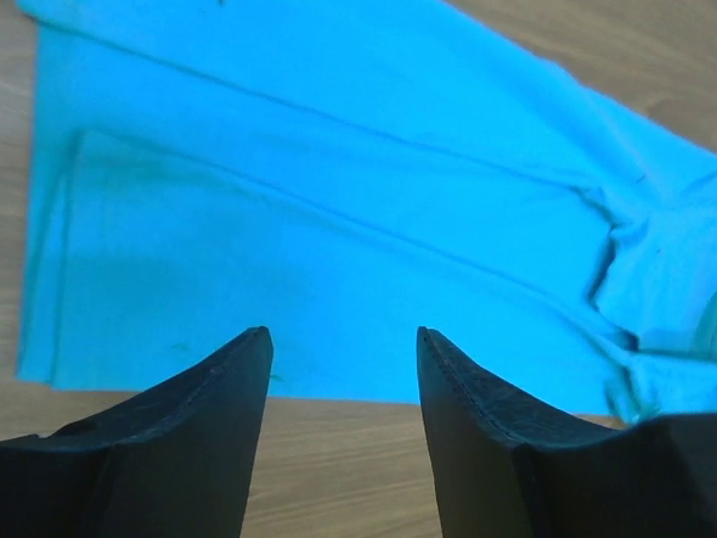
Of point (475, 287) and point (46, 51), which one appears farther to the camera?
point (475, 287)

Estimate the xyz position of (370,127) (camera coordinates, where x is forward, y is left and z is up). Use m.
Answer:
(0.262, -0.006, 0.077)

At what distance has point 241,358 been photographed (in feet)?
0.387

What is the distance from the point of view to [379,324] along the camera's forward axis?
293 mm

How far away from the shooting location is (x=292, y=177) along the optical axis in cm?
24.9

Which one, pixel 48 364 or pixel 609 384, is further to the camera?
pixel 609 384

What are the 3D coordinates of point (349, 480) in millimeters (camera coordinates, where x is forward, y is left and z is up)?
(312, 6, -141)

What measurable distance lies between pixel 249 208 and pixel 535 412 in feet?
0.626

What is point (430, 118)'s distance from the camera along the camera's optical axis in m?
0.277

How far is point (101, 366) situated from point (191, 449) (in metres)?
0.166

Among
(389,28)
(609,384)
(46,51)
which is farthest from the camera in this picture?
(609,384)

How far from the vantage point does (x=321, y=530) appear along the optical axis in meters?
0.310

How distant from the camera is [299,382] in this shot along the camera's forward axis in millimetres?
275

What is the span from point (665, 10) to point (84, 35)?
0.388 metres

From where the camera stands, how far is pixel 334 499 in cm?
30.9

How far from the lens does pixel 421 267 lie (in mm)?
298

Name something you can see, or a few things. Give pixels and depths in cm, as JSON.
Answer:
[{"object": "shirt", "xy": [336, 192], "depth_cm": 26.2}]

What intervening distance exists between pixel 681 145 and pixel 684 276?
119 mm
